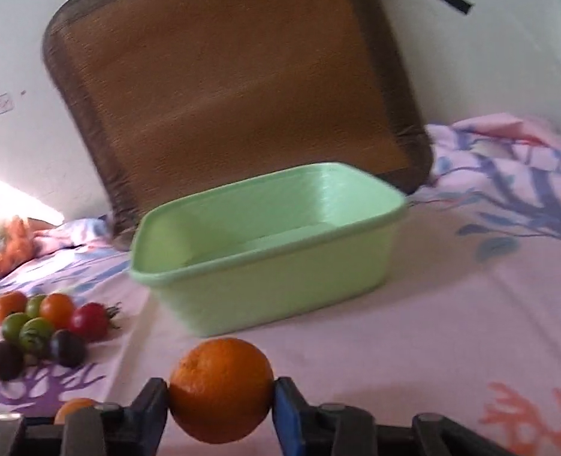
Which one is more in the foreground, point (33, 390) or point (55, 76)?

point (33, 390)

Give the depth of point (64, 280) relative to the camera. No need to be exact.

about 405 mm

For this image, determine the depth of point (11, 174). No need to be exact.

about 528 mm

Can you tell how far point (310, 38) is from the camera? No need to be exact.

about 453 mm

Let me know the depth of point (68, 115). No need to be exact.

about 502 mm

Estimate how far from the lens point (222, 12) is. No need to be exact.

about 444 mm

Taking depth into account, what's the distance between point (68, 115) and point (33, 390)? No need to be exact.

about 377 mm

